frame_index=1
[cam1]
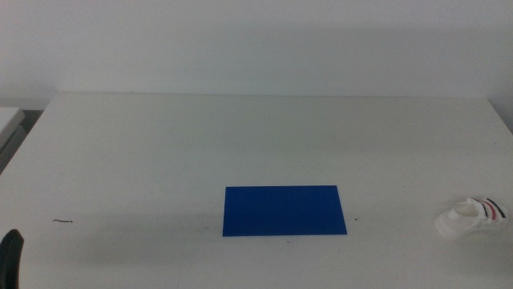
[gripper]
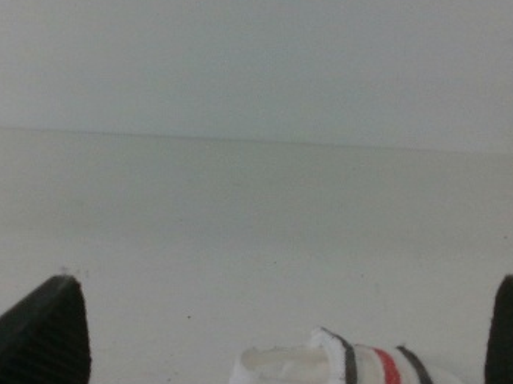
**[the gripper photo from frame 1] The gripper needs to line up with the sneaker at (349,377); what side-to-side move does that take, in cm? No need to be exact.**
right: 4 cm

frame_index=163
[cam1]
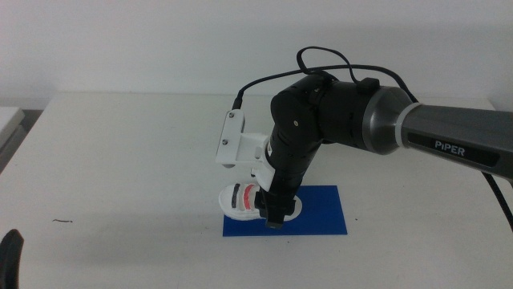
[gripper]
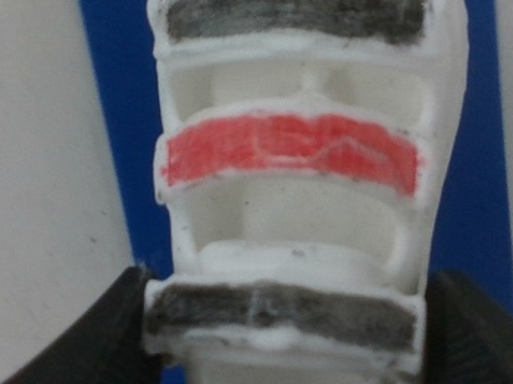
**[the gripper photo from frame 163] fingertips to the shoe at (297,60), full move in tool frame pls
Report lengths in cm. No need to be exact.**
right: 0 cm / up: 5 cm / back: 0 cm

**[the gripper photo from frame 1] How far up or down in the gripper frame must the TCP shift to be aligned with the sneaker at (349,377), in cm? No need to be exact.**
down: 12 cm

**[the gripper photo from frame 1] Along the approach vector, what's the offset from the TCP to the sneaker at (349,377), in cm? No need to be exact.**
14 cm

